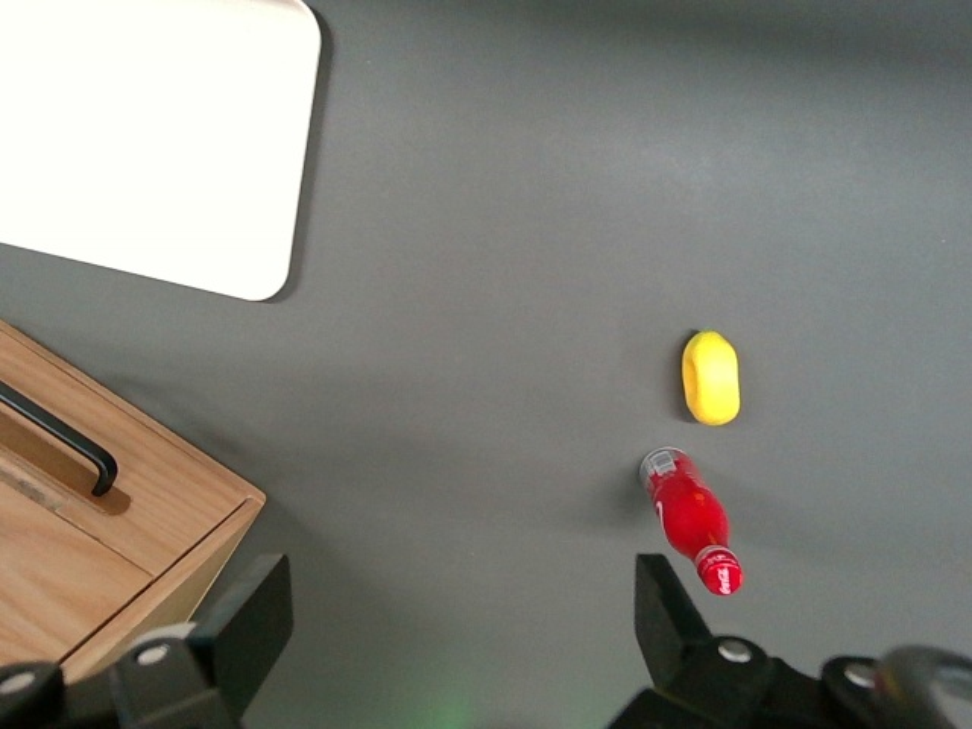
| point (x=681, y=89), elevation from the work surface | 0in |
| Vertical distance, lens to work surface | 22in |
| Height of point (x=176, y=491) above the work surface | 3in |
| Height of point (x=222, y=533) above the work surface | 3in |
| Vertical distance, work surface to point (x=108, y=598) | 8in |
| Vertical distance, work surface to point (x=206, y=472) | 1in |
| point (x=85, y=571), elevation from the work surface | 8in |
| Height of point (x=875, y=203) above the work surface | 0in |
